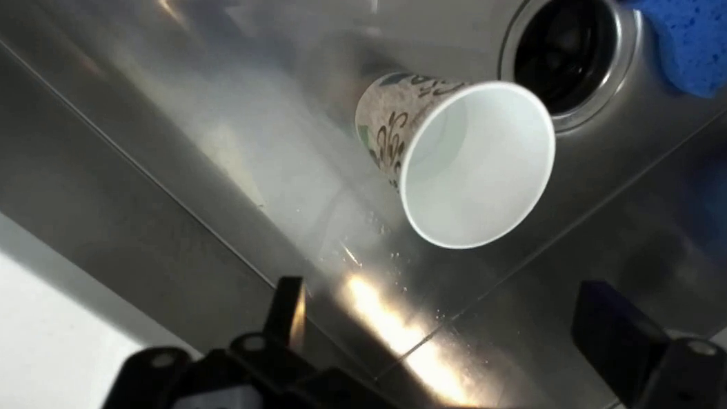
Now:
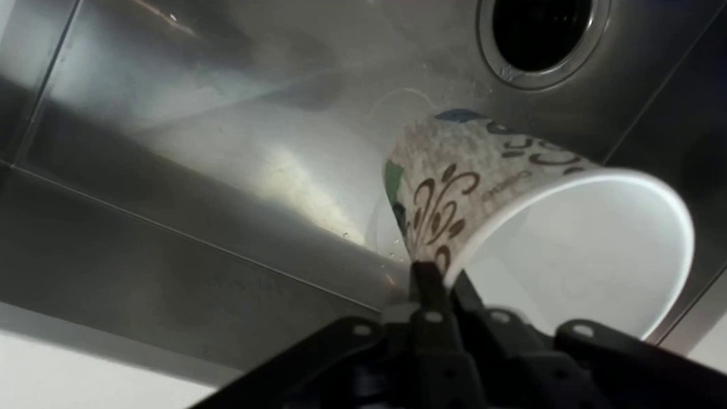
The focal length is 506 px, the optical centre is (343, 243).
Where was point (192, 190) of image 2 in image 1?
[137, 92]
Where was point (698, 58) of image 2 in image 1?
[677, 159]
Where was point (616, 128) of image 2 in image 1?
[589, 198]
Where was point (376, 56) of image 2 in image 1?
[396, 25]
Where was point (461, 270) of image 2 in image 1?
moved
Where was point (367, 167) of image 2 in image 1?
[345, 145]
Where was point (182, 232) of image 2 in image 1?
[105, 139]
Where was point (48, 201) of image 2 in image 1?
out of view
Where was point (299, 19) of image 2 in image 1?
out of view
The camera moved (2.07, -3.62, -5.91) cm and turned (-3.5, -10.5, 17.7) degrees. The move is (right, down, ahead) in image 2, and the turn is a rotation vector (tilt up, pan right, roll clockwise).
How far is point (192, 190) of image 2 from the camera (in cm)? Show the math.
Match in image 1: (137, 92)
Lens distortion: small
Corrected for the turn = (137, 92) rotated by (3.5, 10.5, -17.7) degrees = (197, 122)
Shift in y = 122 - 190 = -68 px
Pixels from centre = 122 - 243 = -121 px
Depth = (focal length · move down - pixels from centre · move ahead) / shift = (506 · (-3.62) - (-121) · (-5.91)) / (-68) = (-1831.72 - 715.11) / (-68) = -2546.83 / (-68) = 37.5 cm
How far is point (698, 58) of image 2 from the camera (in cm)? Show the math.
Match in image 1: (677, 159)
Lens distortion: small
Corrected for the turn = (677, 159) rotated by (3.5, 10.5, -17.7) degrees = (781, -19)
Shift in x = 781 - 698 = 83 px
Pixels from centre = 781 - 343 = 438 px
Depth = (focal length · move right - pixels from centre · move ahead) / shift = (506 · 2.07 - 438 · (-5.91)) / 83 = (1047.42 - (-2588.58)) / 83 = 3636 / 83 = 43.8 cm
